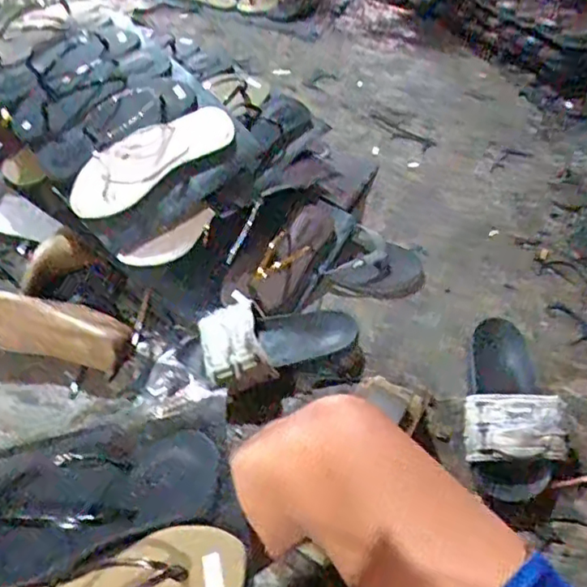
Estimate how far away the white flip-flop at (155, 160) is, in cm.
83.5
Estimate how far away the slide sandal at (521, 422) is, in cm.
74.7
